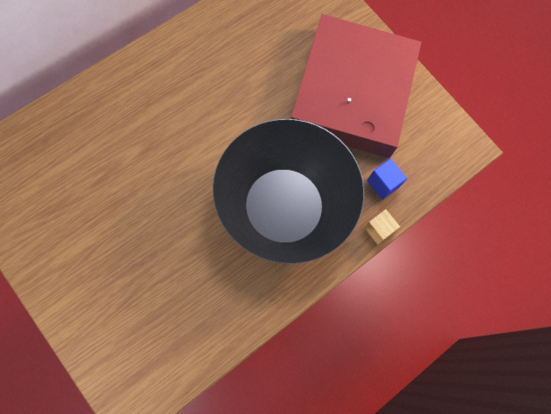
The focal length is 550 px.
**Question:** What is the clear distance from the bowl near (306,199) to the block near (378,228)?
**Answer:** approximately 41 mm

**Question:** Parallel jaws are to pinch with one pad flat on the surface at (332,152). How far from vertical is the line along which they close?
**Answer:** approximately 65 degrees

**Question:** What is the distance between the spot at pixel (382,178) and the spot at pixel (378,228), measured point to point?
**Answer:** approximately 79 mm

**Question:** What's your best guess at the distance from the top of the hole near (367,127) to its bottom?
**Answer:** approximately 4 mm

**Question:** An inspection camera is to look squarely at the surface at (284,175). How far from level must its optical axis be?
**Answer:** approximately 90 degrees

